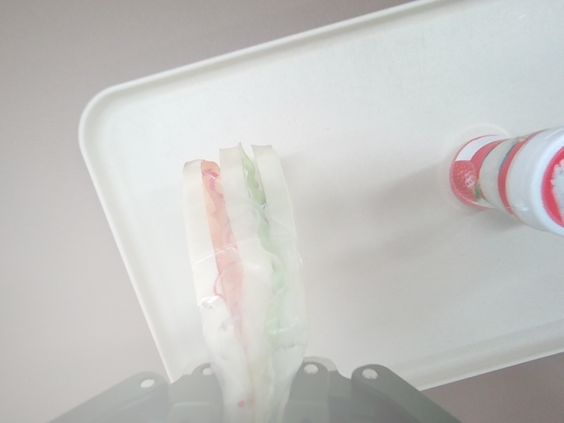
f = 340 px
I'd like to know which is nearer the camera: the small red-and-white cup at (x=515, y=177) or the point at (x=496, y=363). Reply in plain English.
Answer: The small red-and-white cup at (x=515, y=177) and the point at (x=496, y=363) differ in depth, and the closer of them is the small red-and-white cup at (x=515, y=177).
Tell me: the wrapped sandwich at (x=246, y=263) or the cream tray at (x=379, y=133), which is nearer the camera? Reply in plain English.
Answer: Measured from the camera, the closer of the wrapped sandwich at (x=246, y=263) and the cream tray at (x=379, y=133) is the wrapped sandwich.
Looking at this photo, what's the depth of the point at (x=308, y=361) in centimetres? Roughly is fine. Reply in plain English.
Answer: The point at (x=308, y=361) has a depth from the camera of 12 cm.
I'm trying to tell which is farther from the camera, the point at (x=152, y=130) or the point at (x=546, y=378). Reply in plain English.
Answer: In terms of distance to the camera, between the point at (x=152, y=130) and the point at (x=546, y=378) the larger belongs to the point at (x=546, y=378).
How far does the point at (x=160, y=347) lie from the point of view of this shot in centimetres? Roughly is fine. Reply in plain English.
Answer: The point at (x=160, y=347) has a depth from the camera of 24 cm.
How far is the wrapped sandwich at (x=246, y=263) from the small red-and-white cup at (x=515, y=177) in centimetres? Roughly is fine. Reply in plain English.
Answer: As the crow flies, the wrapped sandwich at (x=246, y=263) to the small red-and-white cup at (x=515, y=177) is 14 cm.
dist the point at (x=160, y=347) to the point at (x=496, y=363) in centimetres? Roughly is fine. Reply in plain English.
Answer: distance from the point at (x=160, y=347) to the point at (x=496, y=363) is roughly 25 cm
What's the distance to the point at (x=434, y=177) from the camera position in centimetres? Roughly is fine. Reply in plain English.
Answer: The depth of the point at (x=434, y=177) is 24 cm.
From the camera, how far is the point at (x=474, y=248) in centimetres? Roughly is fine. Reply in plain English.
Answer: The distance from the camera to the point at (x=474, y=248) comes out to 25 cm.
